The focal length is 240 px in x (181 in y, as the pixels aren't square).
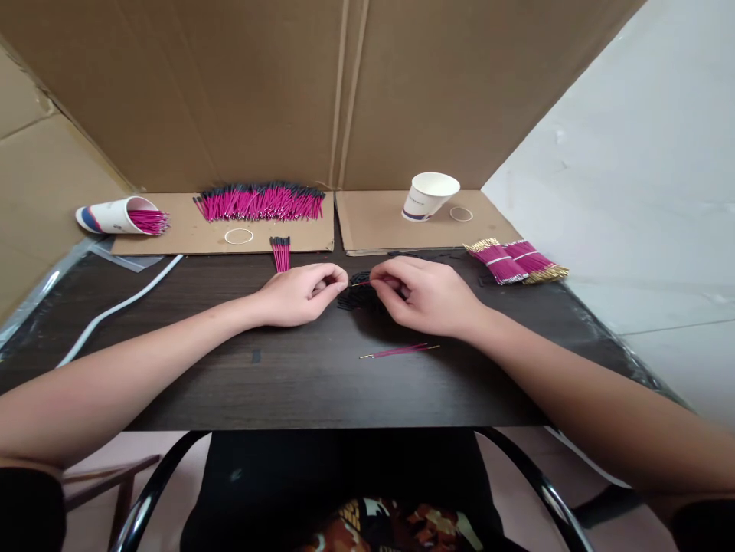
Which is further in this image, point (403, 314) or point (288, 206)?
point (288, 206)

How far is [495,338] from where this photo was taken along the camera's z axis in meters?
0.273

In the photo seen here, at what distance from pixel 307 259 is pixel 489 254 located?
29.2 cm

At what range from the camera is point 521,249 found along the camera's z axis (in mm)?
448

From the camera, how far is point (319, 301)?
11.29 inches

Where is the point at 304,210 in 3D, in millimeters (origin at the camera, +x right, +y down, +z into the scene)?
(-116, -156, 430)

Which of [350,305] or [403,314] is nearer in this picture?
[403,314]

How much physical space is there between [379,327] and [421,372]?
0.270 feet

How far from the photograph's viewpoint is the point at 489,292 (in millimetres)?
411

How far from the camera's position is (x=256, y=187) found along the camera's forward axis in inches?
16.61

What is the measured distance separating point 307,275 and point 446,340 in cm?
21.3

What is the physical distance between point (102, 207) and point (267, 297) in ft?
1.056

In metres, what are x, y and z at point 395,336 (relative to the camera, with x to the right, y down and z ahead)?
(0.034, 0.104, 0.332)

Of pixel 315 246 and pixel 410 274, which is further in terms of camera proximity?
pixel 315 246

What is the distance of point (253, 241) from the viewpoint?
37.8cm

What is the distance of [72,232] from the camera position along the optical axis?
297mm

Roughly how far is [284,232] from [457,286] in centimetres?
29.0

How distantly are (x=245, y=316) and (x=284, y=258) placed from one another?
159mm

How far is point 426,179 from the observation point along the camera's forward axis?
414mm

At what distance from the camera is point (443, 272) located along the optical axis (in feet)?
0.887

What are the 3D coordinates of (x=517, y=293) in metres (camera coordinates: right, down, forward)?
(0.222, 0.035, 0.423)
